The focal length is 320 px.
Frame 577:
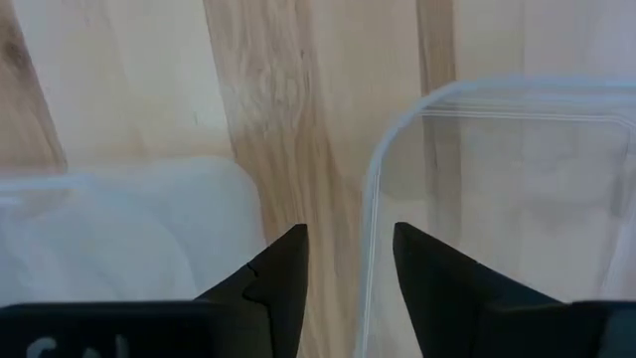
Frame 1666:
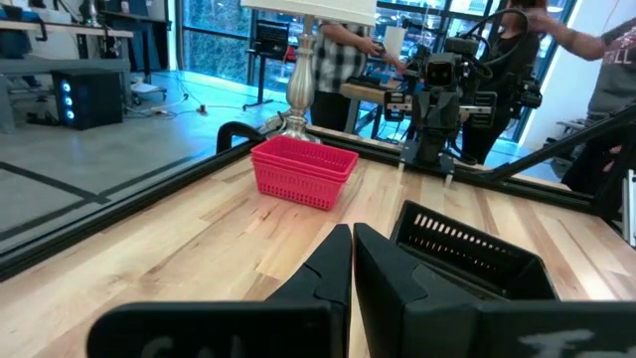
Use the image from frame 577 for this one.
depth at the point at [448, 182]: 16.5 centimetres
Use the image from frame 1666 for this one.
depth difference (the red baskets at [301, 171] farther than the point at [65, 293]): 19.6 centimetres
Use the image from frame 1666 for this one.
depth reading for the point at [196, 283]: 33.3 centimetres
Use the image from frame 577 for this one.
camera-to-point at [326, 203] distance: 16.9 centimetres
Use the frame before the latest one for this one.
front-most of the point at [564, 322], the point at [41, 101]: the point at [564, 322]
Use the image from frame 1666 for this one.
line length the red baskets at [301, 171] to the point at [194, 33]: 523.8 centimetres
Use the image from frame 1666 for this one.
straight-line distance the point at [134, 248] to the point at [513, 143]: 472.2 centimetres
